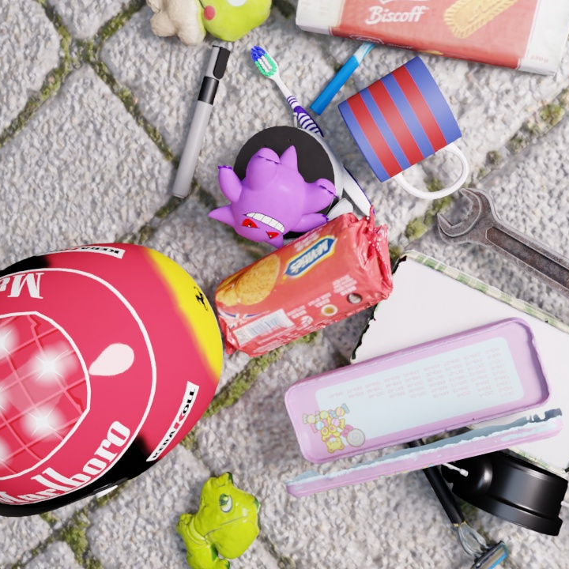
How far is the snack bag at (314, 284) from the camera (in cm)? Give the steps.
Edge pixels: (218, 321), (387, 245)
Physical size across the line of sight: about 15.6 cm
Size in the image = sqrt((387 - 218)^2 + (321 - 245)^2) = 185 px
Focal length: about 730 px
Depth = focal length * physical size / size in the image = 730 * 15.6 / 185 = 61.6 cm
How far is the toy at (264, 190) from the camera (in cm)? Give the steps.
Edge pixels: (222, 191), (336, 192)
Physical size across the line of sight: about 9.3 cm
Size in the image = sqrt((336 - 222)^2 + (192 - 191)^2) = 114 px
Depth = focal length * physical size / size in the image = 730 * 9.3 / 114 = 59.6 cm
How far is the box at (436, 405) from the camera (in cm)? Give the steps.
Edge pixels: (286, 482), (560, 413)
Physical size across the line of sight: about 21.7 cm
Size in the image = sqrt((560 - 286)^2 + (482 - 413)^2) = 283 px
Depth = focal length * physical size / size in the image = 730 * 21.7 / 283 = 56.0 cm
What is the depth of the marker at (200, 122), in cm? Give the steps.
Edge pixels: (221, 46), (178, 198)
Physical size across the line of sight: about 14.5 cm
Size in the image = sqrt((221 - 178)^2 + (198 - 46)^2) = 158 px
Depth = focal length * physical size / size in the image = 730 * 14.5 / 158 = 67.0 cm
